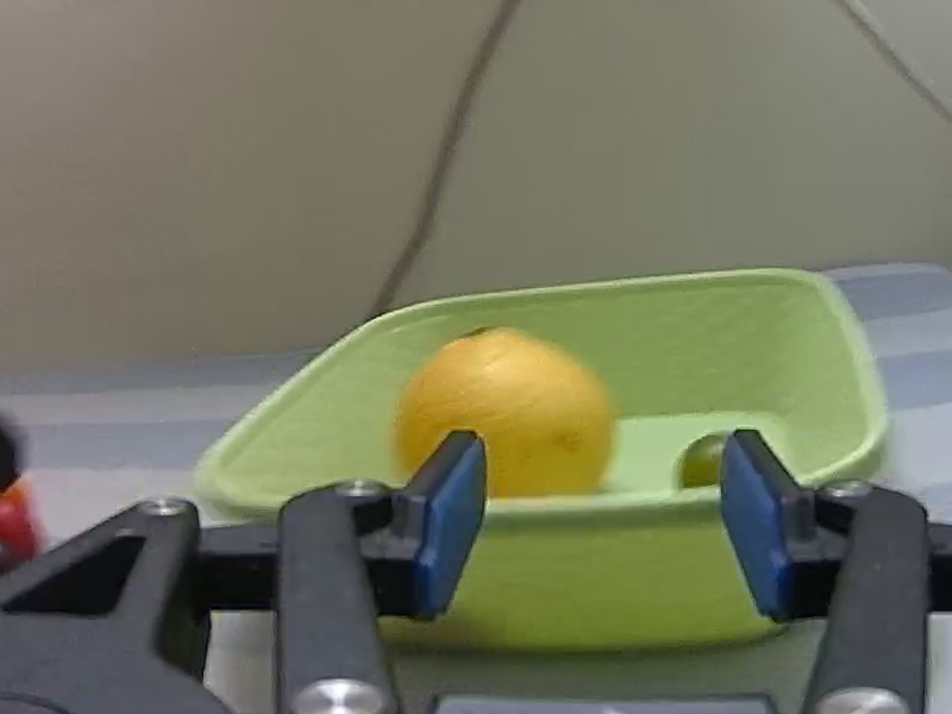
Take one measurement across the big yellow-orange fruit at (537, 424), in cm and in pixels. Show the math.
Actual span ≈ 6.3 cm
Opposite edges: (405, 385), (614, 447)
Span in pixels = √((614 - 405)² + (447 - 385)²) = 218 px
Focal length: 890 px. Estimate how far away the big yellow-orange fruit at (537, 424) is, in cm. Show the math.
Depth = focal length × actual span / span in pixels = 890 × 6.3 / 218 = 25.7 cm
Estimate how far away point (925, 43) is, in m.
0.50
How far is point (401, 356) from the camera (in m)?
0.33
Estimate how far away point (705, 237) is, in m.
0.52
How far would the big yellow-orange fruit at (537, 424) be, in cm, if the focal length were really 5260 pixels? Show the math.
Depth = focal length × actual span / span in pixels = 5260 × 6.3 / 218 = 152.0 cm
